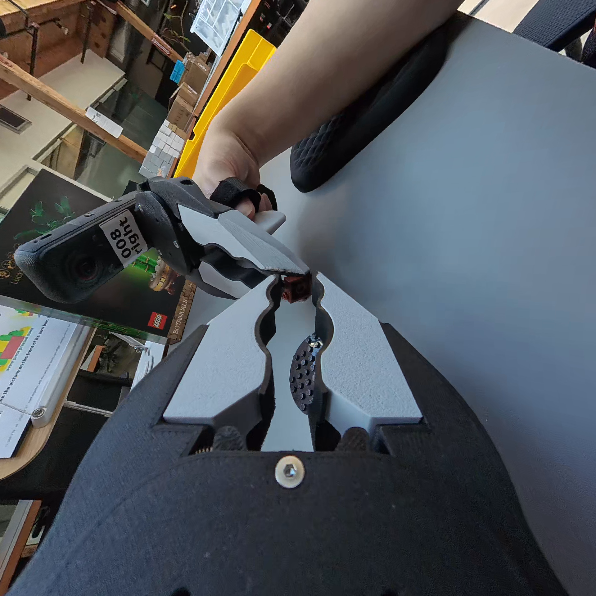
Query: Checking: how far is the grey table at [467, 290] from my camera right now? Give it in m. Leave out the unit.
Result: 0.137
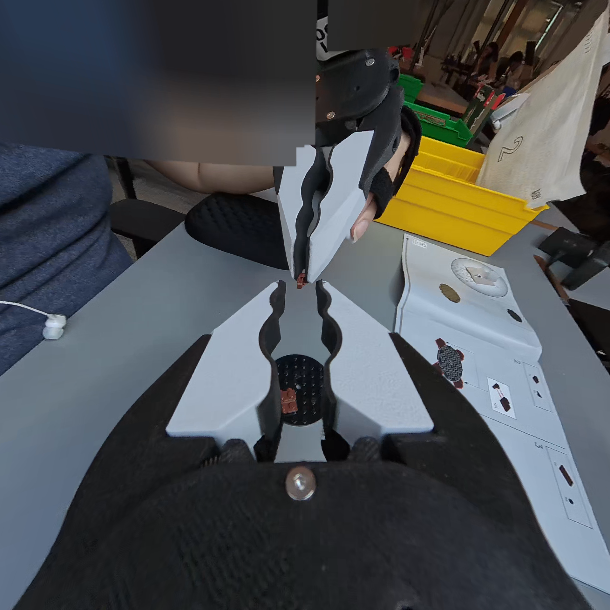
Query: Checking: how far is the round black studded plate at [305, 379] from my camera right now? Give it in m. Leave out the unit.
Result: 0.231
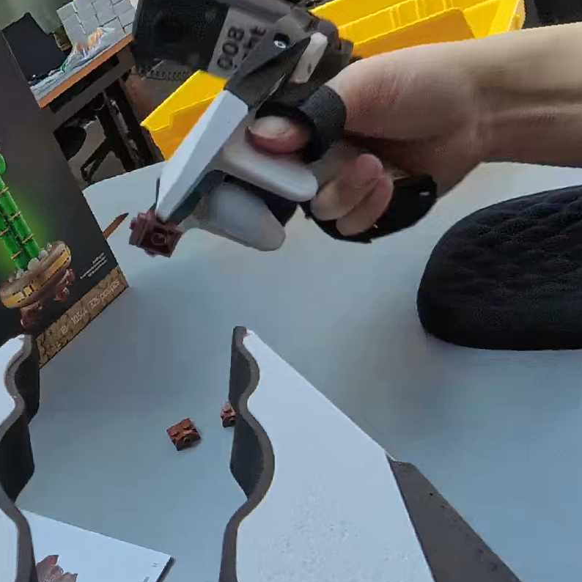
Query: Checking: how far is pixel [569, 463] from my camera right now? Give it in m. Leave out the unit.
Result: 0.262
